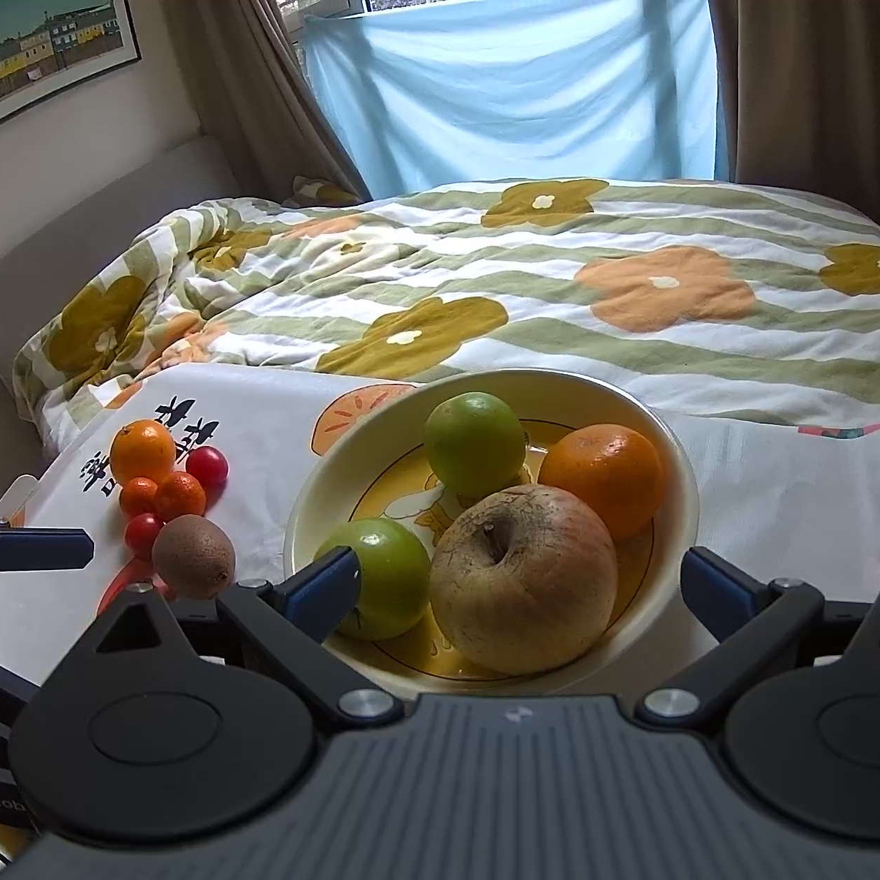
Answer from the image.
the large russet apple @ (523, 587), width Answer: 6.9 cm wide.
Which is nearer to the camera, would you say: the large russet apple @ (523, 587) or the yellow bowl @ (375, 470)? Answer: The large russet apple, I think.
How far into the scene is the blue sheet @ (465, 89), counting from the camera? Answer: The camera is 134.4 cm from the blue sheet @ (465, 89).
